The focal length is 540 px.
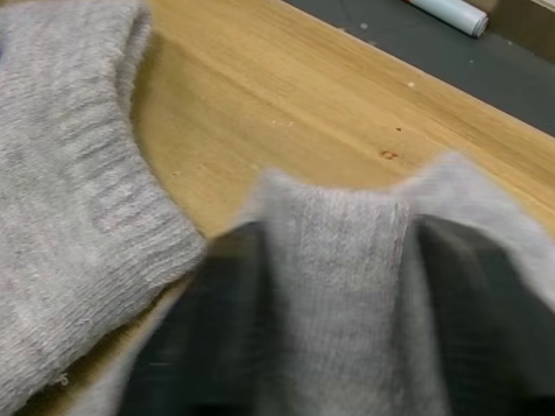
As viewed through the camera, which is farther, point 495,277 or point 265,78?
point 265,78

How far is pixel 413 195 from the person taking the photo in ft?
0.362

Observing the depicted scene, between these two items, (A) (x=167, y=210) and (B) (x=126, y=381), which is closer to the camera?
(B) (x=126, y=381)

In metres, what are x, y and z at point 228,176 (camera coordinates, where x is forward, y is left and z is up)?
(0.132, 0.012, 0.008)

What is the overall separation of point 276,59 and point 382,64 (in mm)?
30

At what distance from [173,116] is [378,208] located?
2.62 inches

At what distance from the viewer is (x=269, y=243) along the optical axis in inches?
3.77

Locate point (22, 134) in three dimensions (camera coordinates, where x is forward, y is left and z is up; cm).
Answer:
(12.5, 6.0, 1.7)

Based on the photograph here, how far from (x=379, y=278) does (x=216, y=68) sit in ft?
0.266

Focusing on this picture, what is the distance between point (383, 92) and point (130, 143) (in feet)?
0.227

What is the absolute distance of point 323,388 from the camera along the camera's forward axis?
93mm

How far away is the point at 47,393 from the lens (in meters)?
0.111

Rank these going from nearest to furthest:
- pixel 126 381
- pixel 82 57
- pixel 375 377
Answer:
pixel 126 381 → pixel 375 377 → pixel 82 57

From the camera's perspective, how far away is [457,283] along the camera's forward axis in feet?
0.263

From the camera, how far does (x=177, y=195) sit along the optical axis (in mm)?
128

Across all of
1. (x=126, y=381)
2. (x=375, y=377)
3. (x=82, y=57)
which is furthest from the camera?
(x=82, y=57)

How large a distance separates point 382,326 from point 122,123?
7.5cm

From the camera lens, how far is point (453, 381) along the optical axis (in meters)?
0.078

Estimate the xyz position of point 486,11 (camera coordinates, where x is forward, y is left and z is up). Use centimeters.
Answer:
(91.7, -37.4, 35.1)

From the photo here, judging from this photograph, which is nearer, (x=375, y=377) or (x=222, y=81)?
(x=375, y=377)

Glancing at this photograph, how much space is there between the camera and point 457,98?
0.145 m

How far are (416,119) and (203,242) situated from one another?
6.6 centimetres

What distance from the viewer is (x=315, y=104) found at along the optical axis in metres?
0.143
